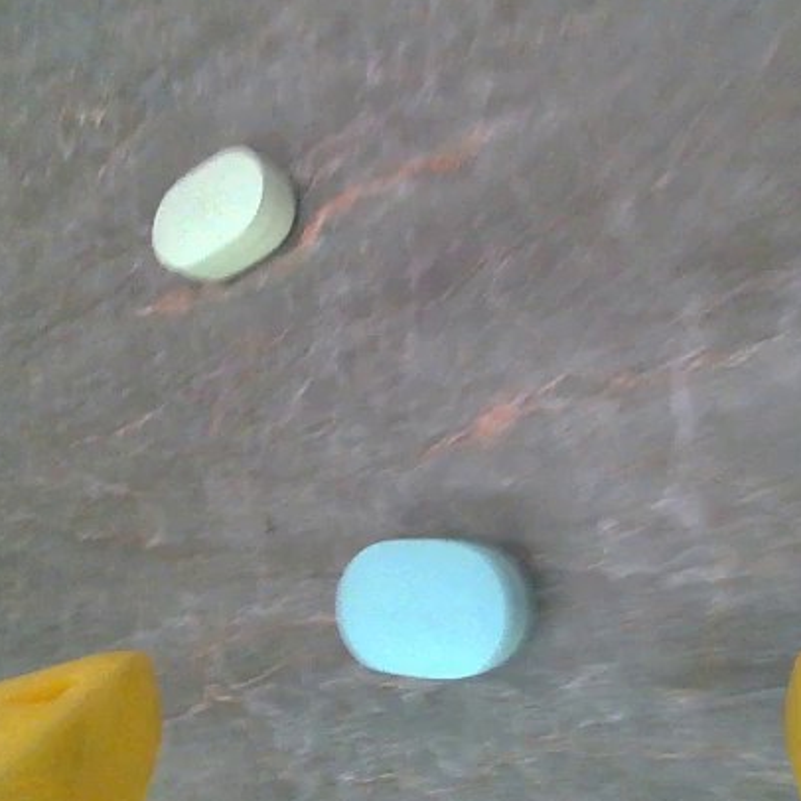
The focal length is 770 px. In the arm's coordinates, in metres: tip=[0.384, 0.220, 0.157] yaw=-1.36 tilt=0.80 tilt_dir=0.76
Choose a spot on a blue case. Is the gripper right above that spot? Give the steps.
Blue case: pixel (435, 608)
Going straight down, the gripper lands at: (712, 616)
Gap right in the picture ≈ -0.074 m
Gap up in the picture ≈ 0.002 m
Picture right, in the arm's axes = (cos(yaw), sin(yaw)) = (cos(-1.36), sin(-1.36)) = (0.209, -0.978)
Picture up, in the arm's axes = (-sin(yaw), cos(yaw)) = (0.978, 0.209)
Move = gap right * picture right + gap up * picture up = -0.074 * (0.209, -0.978) + 0.002 * (0.978, 0.209) = (-0.014, 0.073) m
New position = tip + move = (0.384, 0.220) + (-0.014, 0.073) = (0.370, 0.293) m
Distance to move = sqrt((-0.014)^2 + 0.073^2) = 0.074 m
Lined up (within 0.02 m)? 0.074 >= 0.02, so no
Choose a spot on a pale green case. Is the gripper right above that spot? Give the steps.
Pale green case: pixel (223, 214)
Going straight down, the gripper lands at: (712, 616)
Gap right in the picture ≈ -0.167 m
Gap up in the picture ≈ 0.145 m
Picture right, in the arm's axes = (cos(yaw), sin(yaw)) = (cos(-1.36), sin(-1.36)) = (0.209, -0.978)
Picture up, in the arm's axes = (-sin(yaw), cos(yaw)) = (0.978, 0.209)
Move = gap right * picture right + gap up * picture up = -0.167 * (0.209, -0.978) + 0.145 * (0.978, 0.209) = (0.107, 0.194) m
New position = tip + move = (0.384, 0.220) + (0.107, 0.194) = (0.491, 0.414) m
Distance to move = sqrt(0.107^2 + 0.194^2) = 0.222 m
Lined up (within 0.02 m)? 0.222 >= 0.02, so no
